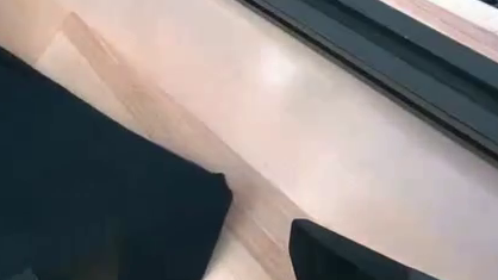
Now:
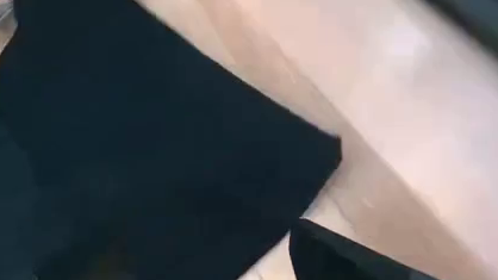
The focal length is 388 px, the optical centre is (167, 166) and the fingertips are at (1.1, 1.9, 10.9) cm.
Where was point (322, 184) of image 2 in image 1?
[223, 223]
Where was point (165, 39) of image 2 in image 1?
[58, 99]
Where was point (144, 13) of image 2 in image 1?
[40, 77]
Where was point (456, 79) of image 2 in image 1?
[328, 99]
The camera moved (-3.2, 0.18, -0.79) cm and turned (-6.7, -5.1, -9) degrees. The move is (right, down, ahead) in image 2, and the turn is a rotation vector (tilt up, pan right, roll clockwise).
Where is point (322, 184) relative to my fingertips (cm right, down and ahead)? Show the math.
Match in image 1: (223, 223)
Lens distortion: small
Corrected for the turn = (223, 223) rotated by (6.7, 5.1, 9) degrees = (252, 189)
Shift in x = 252 - 322 = -70 px
Pixels from centre = 252 - 167 = 85 px
Depth = (focal length * move right - pixels from centre * move ahead) / shift = (388 * (-3.2) - 85 * (-0.79)) / (-70) = (-1241.6 - (-67.15)) / (-70) = -1174.45 / (-70) = 16.8 cm
Right of the camera = (x - centre x) * depth / focal length = (322 - 167) * 16.8 / 388 = 6.7 cm
Down from the camera = (y - centre y) * depth / focal length = (184 - 166) * 16.8 / 388 = 0.8 cm
From the fingertips = (right, down, depth) - fingertips = (6.7, 0.8, 16.8) - (1.1, 1.9, 10.9) = (5.6, -1.1, 5.9) cm
Would the fingertips close on that exact spot? no
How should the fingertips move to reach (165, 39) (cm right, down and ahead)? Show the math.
Match in image 1: (58, 99)
Lens distortion: small
Corrected for the turn = (58, 99) rotated by (6.7, 5.1, 9) degrees = (107, 39)
Shift in x = 107 - 165 = -58 px
Pixels from centre = 107 - 167 = -60 px
Depth = (focal length * move right - pixels from centre * move ahead) / shift = (388 * (-3.2) - (-60) * (-0.79)) / (-58) = (-1241.6 - 47.4) / (-58) = -1289 / (-58) = 22.2 cm
Right of the camera = (x - centre x) * depth / focal length = (165 - 167) * 22.2 / 388 = -0.1 cm
Down from the camera = (y - centre y) * depth / focal length = (39 - 166) * 22.2 / 388 = -7.3 cm
From the fingertips = (right, down, depth) - fingertips = (-0.1, -7.3, 22.2) - (1.1, 1.9, 10.9) = (-1.2, -9.2, 11.3) cm
Would the fingertips close on that exact spot? no
